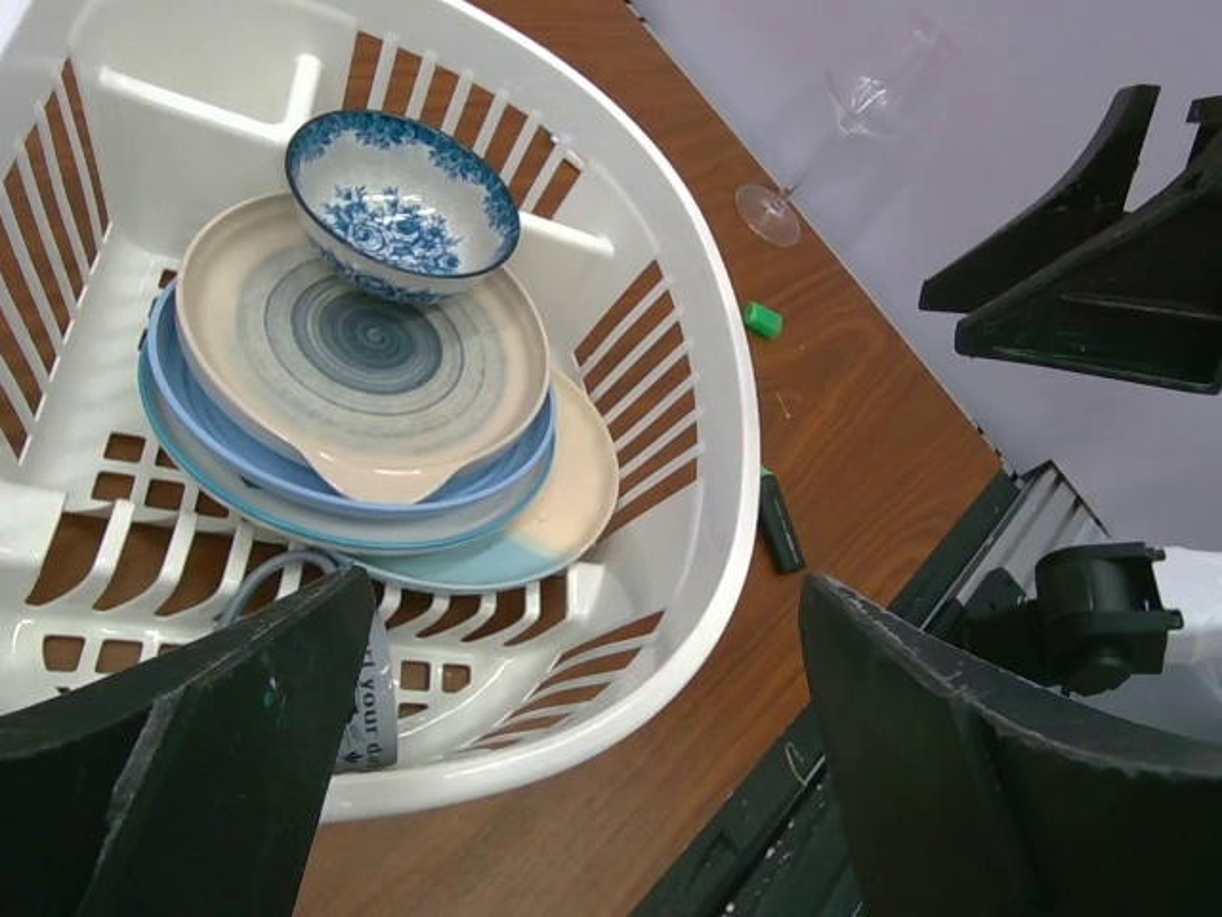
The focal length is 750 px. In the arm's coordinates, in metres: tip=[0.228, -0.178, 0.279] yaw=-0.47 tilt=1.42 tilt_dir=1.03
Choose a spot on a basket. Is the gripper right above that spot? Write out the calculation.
Basket: at (149, 113)
Where the gripper would land: (380, 764)
Offset right in the picture ≈ -0.164 m
Offset up in the picture ≈ 0.274 m
Picture right, in the arm's axes = (cos(yaw), sin(yaw)) = (cos(-0.47), sin(-0.47)) = (0.892, -0.453)
Picture up, in the arm's axes = (-sin(yaw), cos(yaw)) = (0.453, 0.892)
Move = offset right × picture right + offset up × picture up = -0.164 × (0.892, -0.453) + 0.274 × (0.453, 0.892) = (-0.022, 0.319) m
Goal = tip + move = (0.228, -0.178) + (-0.022, 0.319) = (0.206, 0.141) m
Distance to move = √((-0.022)² + 0.319²) = 0.320 m
Lined up (within 0.02 m)? 0.320 ≥ 0.02, so no
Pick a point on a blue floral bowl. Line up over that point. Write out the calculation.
Blue floral bowl: at (405, 211)
Where the gripper would land: (380, 764)
Offset right in the picture ≈ -0.039 m (measured in the arm's xy plane; from this camera angle, the point appears right of the landing spot)
Offset up in the picture ≈ 0.294 m
Picture right, in the arm's axes = (cos(yaw), sin(yaw)) = (cos(-0.47), sin(-0.47)) = (0.892, -0.453)
Picture up, in the arm's axes = (-sin(yaw), cos(yaw)) = (0.453, 0.892)
Move = offset right × picture right + offset up × picture up = -0.039 × (0.892, -0.453) + 0.294 × (0.453, 0.892) = (0.098, 0.280) m
Goal = tip + move = (0.228, -0.178) + (0.098, 0.280) = (0.326, 0.102) m
Distance to move = √(0.098² + 0.280²) = 0.297 m
Lined up before the move (within 0.02 m)? 0.297 ≥ 0.02, so no
